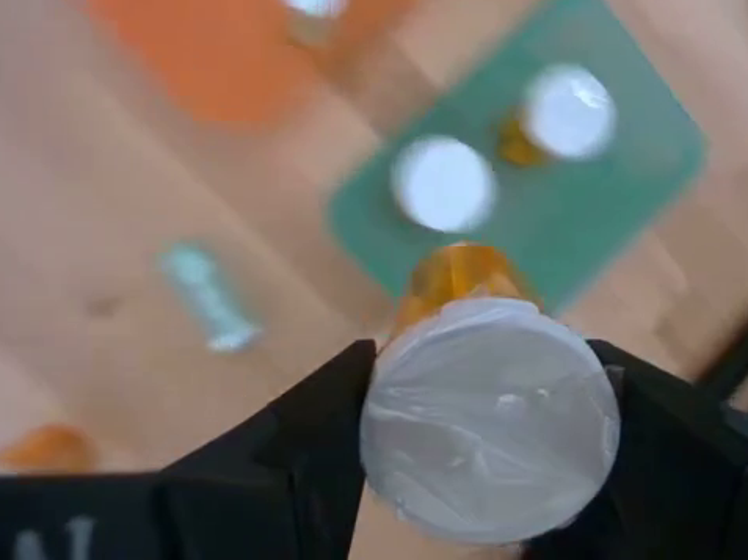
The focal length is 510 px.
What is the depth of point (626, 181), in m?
0.346
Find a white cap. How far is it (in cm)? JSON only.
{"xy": [488, 416], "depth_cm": 8.6}
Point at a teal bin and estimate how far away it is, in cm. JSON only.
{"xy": [601, 201], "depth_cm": 34.4}
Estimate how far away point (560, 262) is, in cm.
34.1
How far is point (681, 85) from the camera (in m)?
0.351
